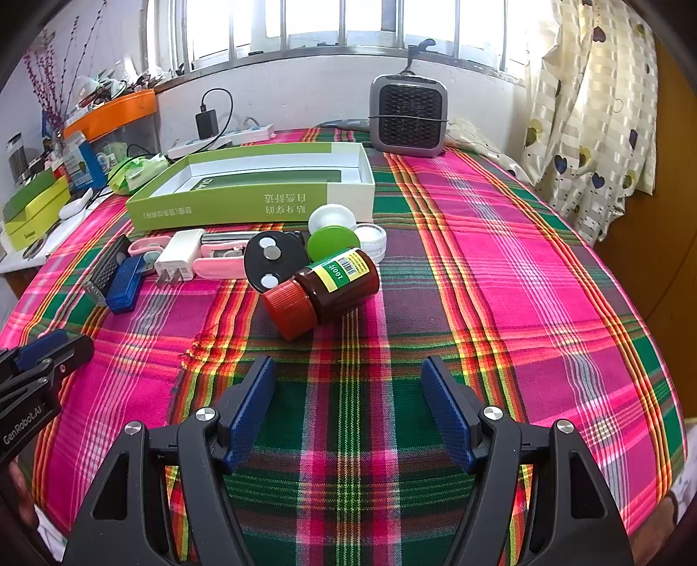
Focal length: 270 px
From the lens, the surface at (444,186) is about 29 centimetres away.
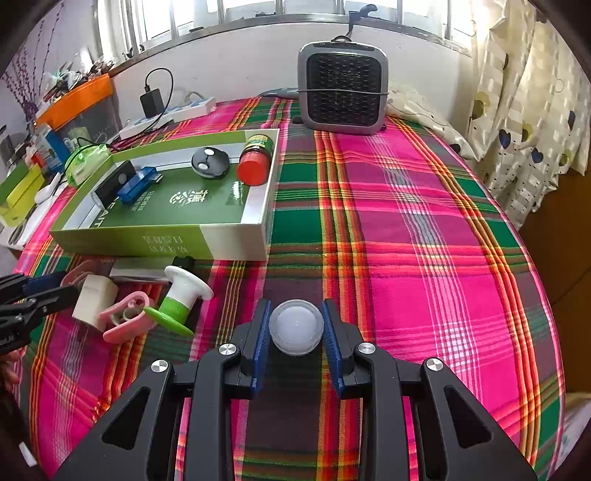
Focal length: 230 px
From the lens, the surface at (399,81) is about 39 centimetres away.
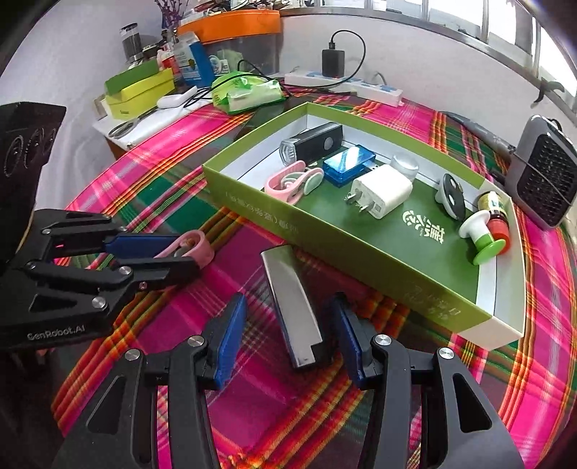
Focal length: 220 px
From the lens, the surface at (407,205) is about 16 centimetres away.
